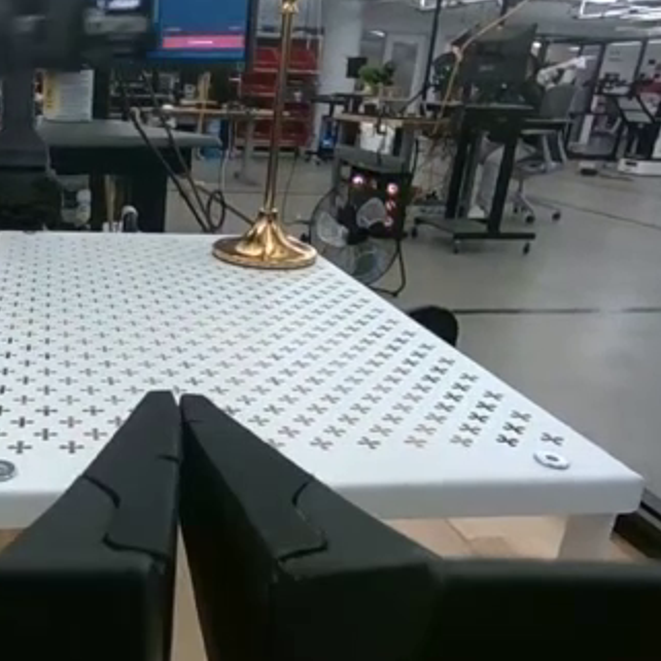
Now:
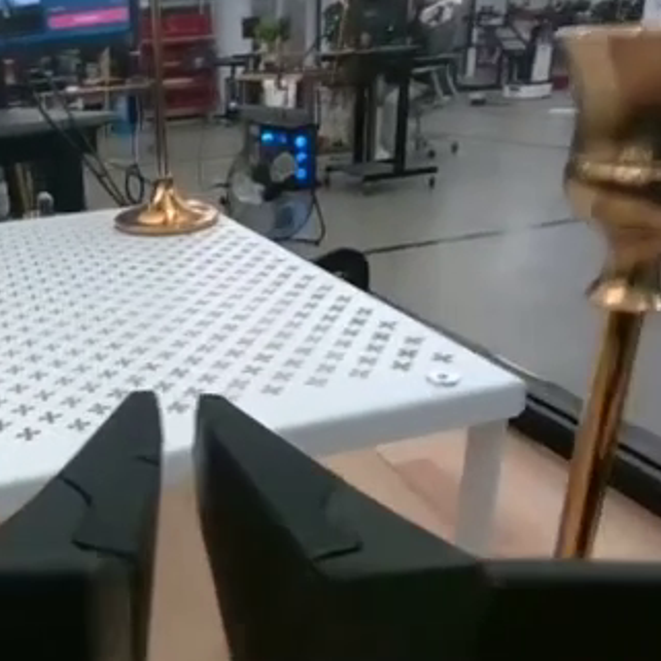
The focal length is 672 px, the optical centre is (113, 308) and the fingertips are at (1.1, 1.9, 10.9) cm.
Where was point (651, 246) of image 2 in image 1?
out of view
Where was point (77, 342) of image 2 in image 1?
[172, 363]
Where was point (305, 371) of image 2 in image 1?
[404, 429]
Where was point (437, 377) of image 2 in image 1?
[546, 458]
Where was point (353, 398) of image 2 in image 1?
[454, 465]
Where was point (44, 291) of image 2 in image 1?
[140, 307]
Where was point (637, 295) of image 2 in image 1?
out of view
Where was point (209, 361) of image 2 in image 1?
[304, 403]
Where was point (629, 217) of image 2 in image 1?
out of view
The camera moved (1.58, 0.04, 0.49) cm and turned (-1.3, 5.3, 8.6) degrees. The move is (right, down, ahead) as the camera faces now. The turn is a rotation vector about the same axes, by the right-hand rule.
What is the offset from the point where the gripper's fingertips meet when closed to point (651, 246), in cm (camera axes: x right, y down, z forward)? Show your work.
In image 1: out of view, so can't triangulate
Depth by eye ≈ 10.8 cm
Right of the camera ≈ 8.8 cm
Down from the camera ≈ -1.0 cm
From the fingertips = (right, down, depth) - fingertips = (8.8, -1.0, 10.8) - (1.1, 1.9, 10.9) = (7.7, -2.9, -0.1) cm
Between the fingers? no
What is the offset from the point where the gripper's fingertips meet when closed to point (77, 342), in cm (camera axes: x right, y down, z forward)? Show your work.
In image 1: (172, 363)
Lens distortion: small
With the camera's turn undone = (172, 363) rotated by (1.3, -5.3, -8.6) degrees = (116, 343)
Parallax in x = 116 - 77 = 39 px
Pixels from centre = 116 - 113 = 3 px
Depth = (focal length · move right - pixels from centre · move ahead) / parallax = (672 · 1.58 - 3 · 0.49) / 39 = (1061.76 - 1.47) / 39 = 1060.29 / 39 = 27.2 cm
Right of the camera = (x - centre x) · depth / focal length = (77 - 113) · 27.2 / 672 = -1.5 cm
Down from the camera = (y - centre y) · depth / focal length = (342 - 308) · 27.2 / 672 = 1.4 cm
From the fingertips = (right, down, depth) - fingertips = (-1.5, 1.4, 27.2) - (1.1, 1.9, 10.9) = (-2.6, -0.5, 16.3) cm
Between the fingers? no
